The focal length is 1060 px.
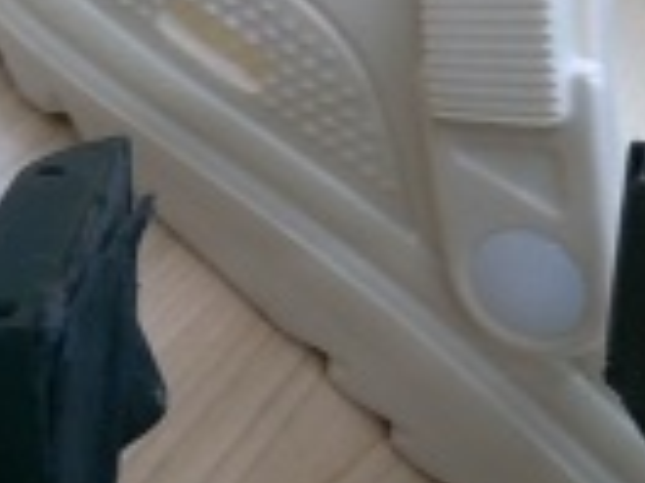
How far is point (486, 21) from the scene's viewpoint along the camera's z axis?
12.2cm

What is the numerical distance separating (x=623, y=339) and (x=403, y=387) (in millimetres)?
64

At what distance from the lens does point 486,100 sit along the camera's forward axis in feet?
0.411

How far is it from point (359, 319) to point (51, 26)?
0.065 m

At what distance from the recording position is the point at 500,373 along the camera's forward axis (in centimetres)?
15.3

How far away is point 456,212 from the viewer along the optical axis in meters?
0.136

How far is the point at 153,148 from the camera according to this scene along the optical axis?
164 millimetres

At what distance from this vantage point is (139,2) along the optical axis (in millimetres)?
150

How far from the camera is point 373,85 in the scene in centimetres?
13.9

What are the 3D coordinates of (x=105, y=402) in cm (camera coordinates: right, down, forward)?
(-1.8, 1.4, 8.9)

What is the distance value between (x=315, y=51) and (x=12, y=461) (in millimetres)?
80

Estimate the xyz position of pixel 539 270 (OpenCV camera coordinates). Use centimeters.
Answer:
(2.7, 0.4, 13.4)

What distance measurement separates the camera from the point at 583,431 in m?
0.151

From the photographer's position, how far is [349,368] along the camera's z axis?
0.569 feet

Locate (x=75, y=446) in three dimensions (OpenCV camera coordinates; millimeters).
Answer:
(-19, 15, 80)

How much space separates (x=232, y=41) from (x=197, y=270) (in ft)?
0.154
